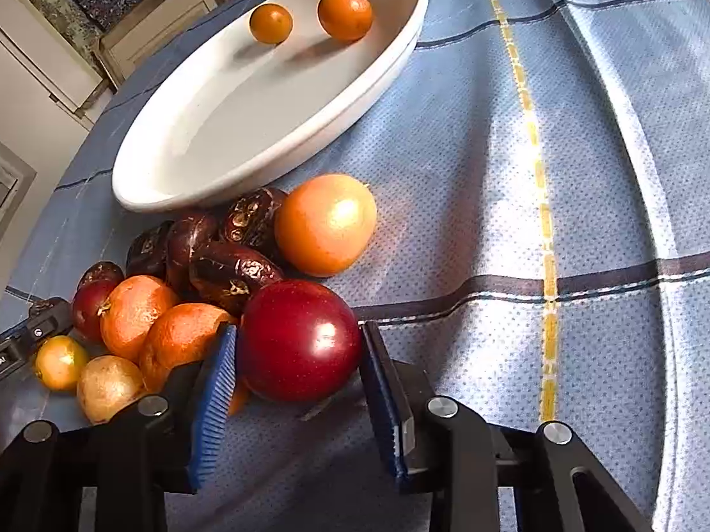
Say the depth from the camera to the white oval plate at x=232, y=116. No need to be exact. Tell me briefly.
281 mm from the camera.

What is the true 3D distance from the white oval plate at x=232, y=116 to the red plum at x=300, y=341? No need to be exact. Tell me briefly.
Around 215 mm, point to point.

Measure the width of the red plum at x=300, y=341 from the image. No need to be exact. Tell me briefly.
Approximately 36 mm.

